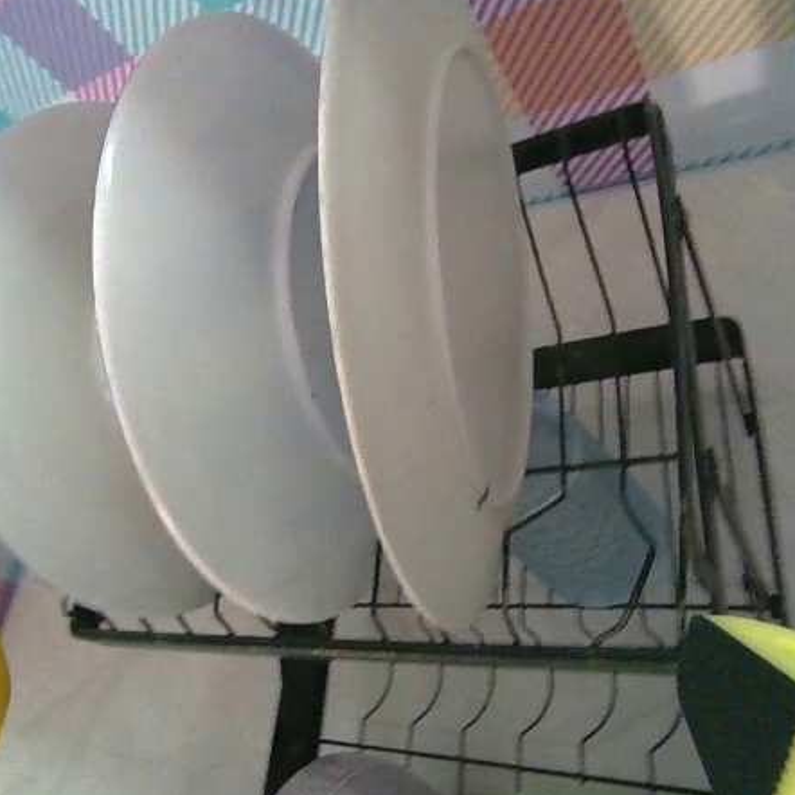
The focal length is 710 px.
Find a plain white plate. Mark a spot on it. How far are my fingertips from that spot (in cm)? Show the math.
Where the fingertips would meet: pixel (342, 655), depth ≈ 9.3 cm
Plain white plate: pixel (209, 274), depth ≈ 17.3 cm
Ahead = object depth - fingertip depth = 17.3 - 9.3 = 8.0 cm
Right of the fingertips ≈ -3.1 cm
Down from the fingertips ≈ -6.3 cm
Distance = √(ahead² + right² + down²) = √(8.0² + (-3.1)² + (-6.3)²) = 10.6 cm
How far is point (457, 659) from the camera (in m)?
0.216
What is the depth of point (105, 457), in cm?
22.6
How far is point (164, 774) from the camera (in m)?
0.559
